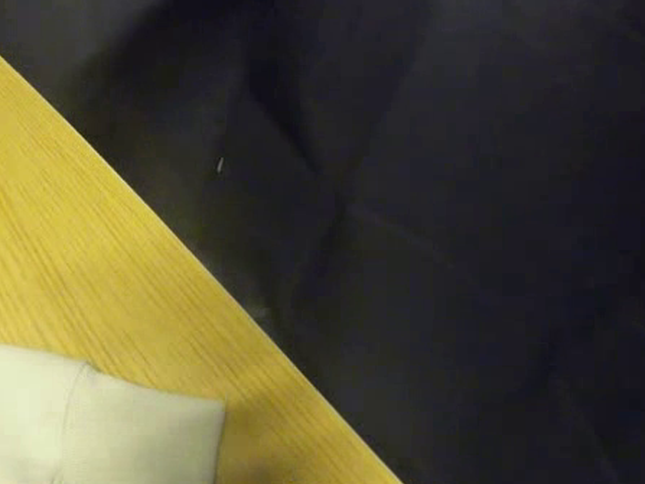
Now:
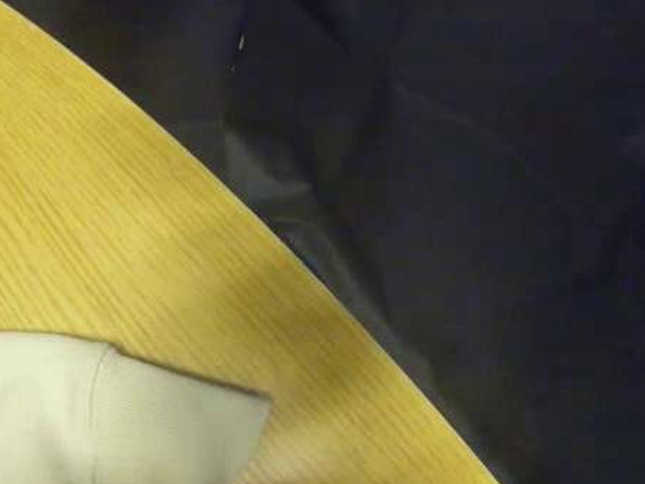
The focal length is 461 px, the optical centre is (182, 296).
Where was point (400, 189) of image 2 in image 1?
[351, 305]
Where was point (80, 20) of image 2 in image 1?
[81, 120]
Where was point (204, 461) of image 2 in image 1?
[150, 475]
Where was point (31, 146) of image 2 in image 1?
[36, 203]
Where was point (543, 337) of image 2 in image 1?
[486, 440]
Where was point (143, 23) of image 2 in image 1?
[136, 132]
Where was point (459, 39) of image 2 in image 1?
[415, 161]
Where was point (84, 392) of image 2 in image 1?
[48, 403]
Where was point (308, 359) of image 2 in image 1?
[251, 393]
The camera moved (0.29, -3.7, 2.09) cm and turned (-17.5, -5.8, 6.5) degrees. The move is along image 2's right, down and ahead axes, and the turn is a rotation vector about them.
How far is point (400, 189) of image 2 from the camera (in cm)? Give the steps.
In image 1: (351, 305)
Lens distortion: too large to triangulate
Depth by eye ≈ 49.3 cm
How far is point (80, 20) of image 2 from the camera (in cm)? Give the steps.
In image 1: (81, 120)
Lens distortion: too large to triangulate
Depth by eye ≈ 45.8 cm
